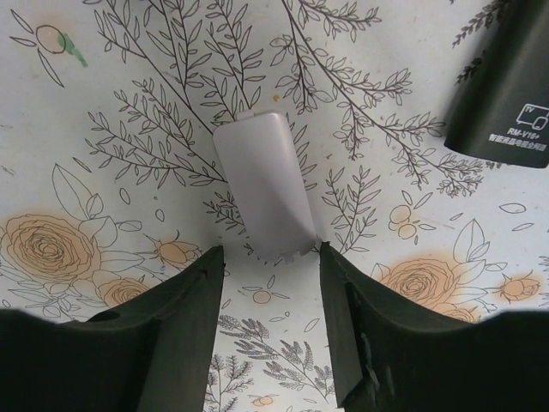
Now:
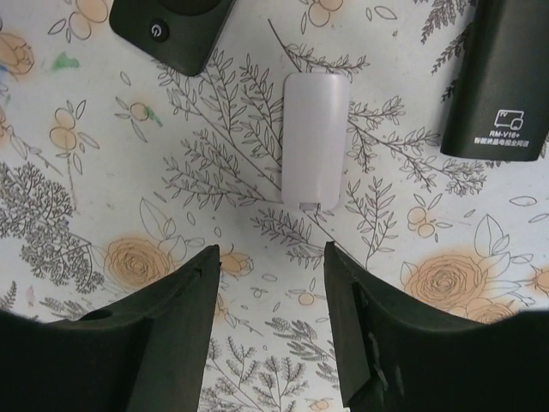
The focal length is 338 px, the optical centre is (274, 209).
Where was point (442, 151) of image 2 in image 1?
[446, 145]
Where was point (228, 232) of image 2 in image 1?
[174, 216]
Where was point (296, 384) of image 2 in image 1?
[240, 381]
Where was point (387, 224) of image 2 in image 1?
[366, 221]
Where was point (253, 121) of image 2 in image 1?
[219, 76]
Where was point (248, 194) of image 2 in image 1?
[203, 172]
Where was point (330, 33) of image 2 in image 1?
out of view
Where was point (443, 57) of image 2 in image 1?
[470, 25]
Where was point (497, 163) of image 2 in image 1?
[498, 164]
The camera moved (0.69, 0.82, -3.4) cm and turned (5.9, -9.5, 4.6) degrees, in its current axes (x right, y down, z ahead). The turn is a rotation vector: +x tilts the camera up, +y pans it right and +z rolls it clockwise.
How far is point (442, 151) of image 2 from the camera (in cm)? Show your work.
Same point in image 1: (446, 145)
Lens distortion: small
With the camera's turn undone = (446, 145) rotated by (-5.9, 9.5, -4.6) degrees = (515, 159)
Parallax in x = 515 - 442 = 73 px
Pixels from centre = 515 - 274 = 241 px
Depth = (focal length * move right - pixels from centre * move ahead) / parallax = (338 * 0.69 - 241 * (-3.4)) / 73 = (233.22 - (-819.4)) / 73 = 1052.62 / 73 = 14.4 cm
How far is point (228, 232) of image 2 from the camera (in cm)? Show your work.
Same point in image 1: (174, 216)
Lens distortion: small
With the camera's turn undone = (174, 216) rotated by (-5.9, 9.5, -4.6) degrees = (234, 256)
Parallax in y = 256 - 232 = 24 px
Pixels from centre = 256 - 209 = 47 px
Depth = (focal length * move down - pixels from centre * move ahead) / parallax = (338 * 0.82 - 47 * (-3.4)) / 24 = (277.16 - (-159.8)) / 24 = 436.96 / 24 = 18.2 cm
